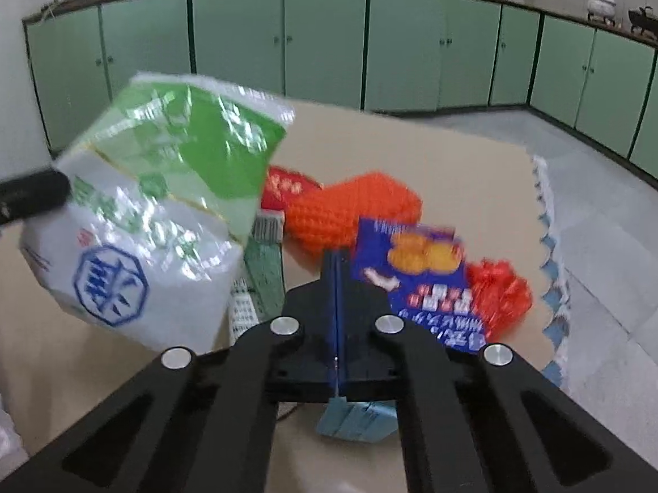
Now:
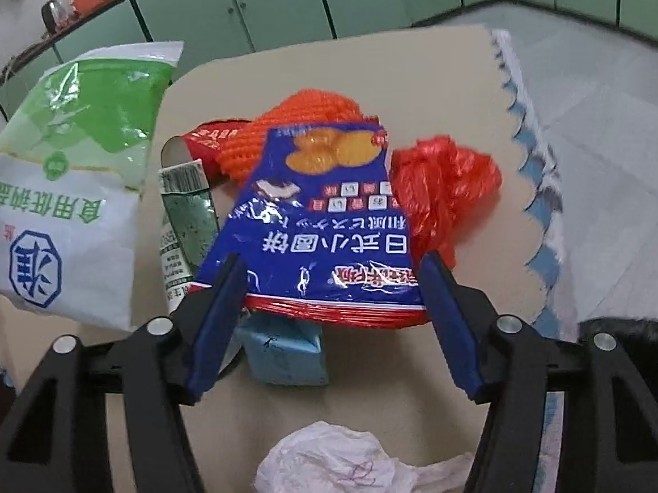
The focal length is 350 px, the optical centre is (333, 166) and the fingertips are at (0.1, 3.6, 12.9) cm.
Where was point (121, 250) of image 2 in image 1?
[216, 294]
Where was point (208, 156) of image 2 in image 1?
[280, 208]
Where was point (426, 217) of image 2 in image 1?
[493, 326]
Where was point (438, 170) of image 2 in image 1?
[502, 290]
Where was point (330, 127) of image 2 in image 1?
[419, 231]
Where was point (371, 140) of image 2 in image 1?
[452, 252]
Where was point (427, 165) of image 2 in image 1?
[496, 286]
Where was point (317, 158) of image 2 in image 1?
[411, 259]
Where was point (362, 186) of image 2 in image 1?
[449, 290]
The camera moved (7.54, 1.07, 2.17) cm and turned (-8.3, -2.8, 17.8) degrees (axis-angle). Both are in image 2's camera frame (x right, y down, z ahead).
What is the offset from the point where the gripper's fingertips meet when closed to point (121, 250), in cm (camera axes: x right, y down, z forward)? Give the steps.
Same point in image 1: (216, 294)
Lens distortion: too large to triangulate
Depth ~ 13.4 cm
Right of the camera ~ -9.6 cm
Down from the camera ~ 3.8 cm
Offset = (right, down, depth) - fingertips = (-9.6, 3.8, 13.4) - (0.1, 3.6, 12.9) = (-9.7, 0.2, 0.5) cm
Between the fingers? no
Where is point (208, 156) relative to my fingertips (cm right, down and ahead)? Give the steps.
Same point in image 1: (280, 208)
Lens distortion: small
Corrected for the turn = (280, 208) rotated by (8.3, 2.8, -17.8) degrees = (305, 169)
Parallax in x = 305 - 208 = 97 px
Pixels from centre = 305 - 333 = -28 px
Depth = (focal length * move right - pixels from centre * move ahead) / parallax = (350 * 7.54 - (-28) * 2.17) / 97 = (2639 - (-60.76)) / 97 = 2699.76 / 97 = 27.8 cm
Right of the camera ~ -10.3 cm
Down from the camera ~ -0.8 cm
Offset = (right, down, depth) - fingertips = (-10.3, -0.8, 27.8) - (0.1, 3.6, 12.9) = (-10.4, -4.4, 14.9) cm
Between the fingers? no
